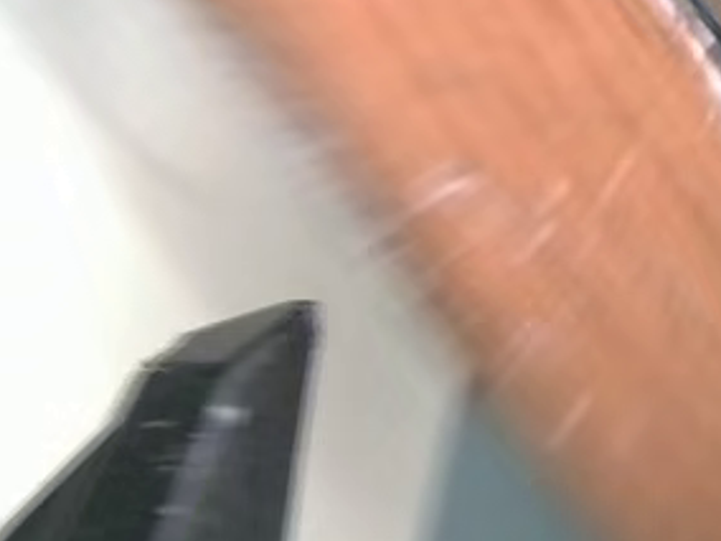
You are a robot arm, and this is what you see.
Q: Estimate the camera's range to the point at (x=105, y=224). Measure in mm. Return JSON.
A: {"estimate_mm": 274}
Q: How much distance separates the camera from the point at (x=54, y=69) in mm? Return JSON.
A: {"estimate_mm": 283}
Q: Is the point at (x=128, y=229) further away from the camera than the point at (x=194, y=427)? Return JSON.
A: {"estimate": true}
